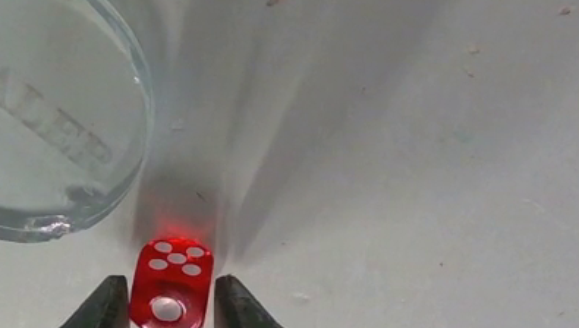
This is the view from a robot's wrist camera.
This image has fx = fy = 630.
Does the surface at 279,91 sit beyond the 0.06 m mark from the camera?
Yes
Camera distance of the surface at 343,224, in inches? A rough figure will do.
6 in
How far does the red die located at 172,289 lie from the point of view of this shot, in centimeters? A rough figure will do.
14 cm
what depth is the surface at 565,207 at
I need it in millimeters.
150 mm
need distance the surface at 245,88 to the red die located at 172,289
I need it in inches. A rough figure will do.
2 in
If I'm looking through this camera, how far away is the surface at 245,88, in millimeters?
137 mm
